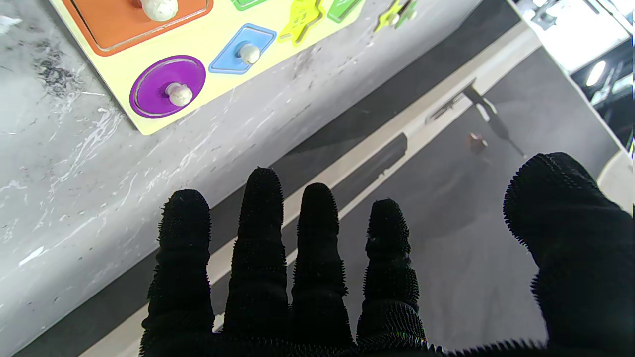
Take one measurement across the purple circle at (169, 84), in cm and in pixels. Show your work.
Physical span ≈ 4.9 cm
Opposite edges: (133, 109), (202, 63)
Span in pixels = √((202 − 133)² + (109 − 63)²) = 83 px
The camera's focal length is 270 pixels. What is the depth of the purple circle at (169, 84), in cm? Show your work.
Depth = focal length × physical span ÷ span in pixels = 270 × 4.9 ÷ 83 = 15.9 cm
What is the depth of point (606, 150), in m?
0.855
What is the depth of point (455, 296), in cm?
57.9
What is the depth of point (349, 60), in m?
0.373
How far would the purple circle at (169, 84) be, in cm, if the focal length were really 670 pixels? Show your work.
Depth = focal length × physical span ÷ span in pixels = 670 × 4.9 ÷ 83 = 39.6 cm
